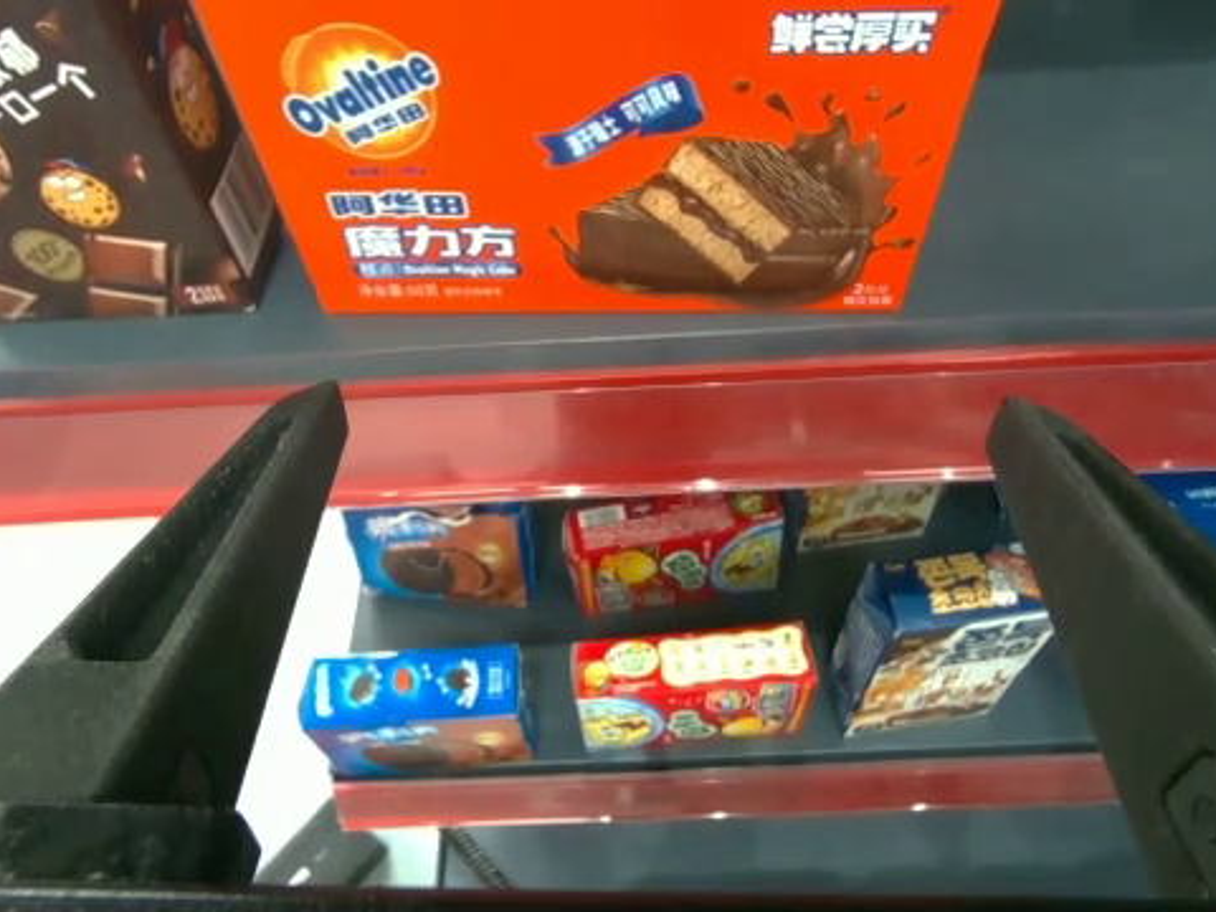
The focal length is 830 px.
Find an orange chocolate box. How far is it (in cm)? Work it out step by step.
Pixel: (705, 685)
Edges: (575, 698), (815, 676)
Span in pixels = sqrt((815 - 575)^2 + (698 - 676)^2) = 241 px
Real span: about 13.9 cm
Distance = focal length * real span / span in pixels = 830 * 13.9 / 241 = 47.9 cm
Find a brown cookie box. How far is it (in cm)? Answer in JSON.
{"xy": [24, 117], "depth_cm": 19.2}
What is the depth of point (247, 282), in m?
0.23
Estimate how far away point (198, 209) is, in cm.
21.4
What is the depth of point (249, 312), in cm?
24.0
